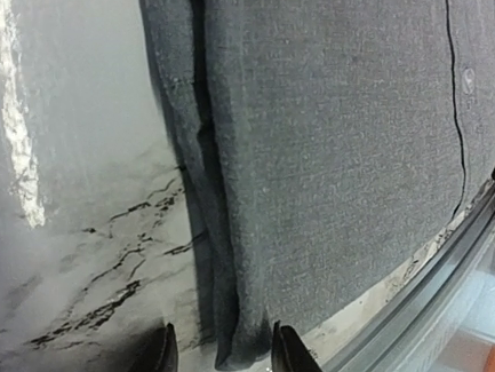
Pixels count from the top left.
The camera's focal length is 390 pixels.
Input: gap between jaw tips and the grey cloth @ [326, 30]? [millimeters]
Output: 96 mm
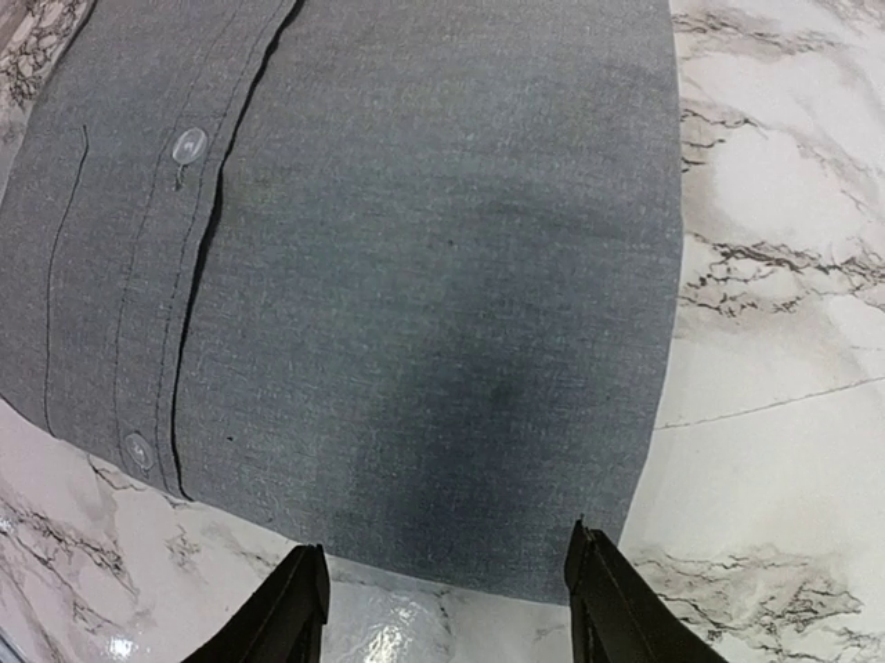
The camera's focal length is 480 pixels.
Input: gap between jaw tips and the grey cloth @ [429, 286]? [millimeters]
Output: 69 mm
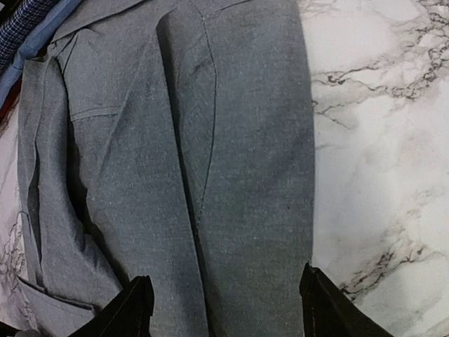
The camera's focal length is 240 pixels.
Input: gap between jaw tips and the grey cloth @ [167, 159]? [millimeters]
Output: 78 mm
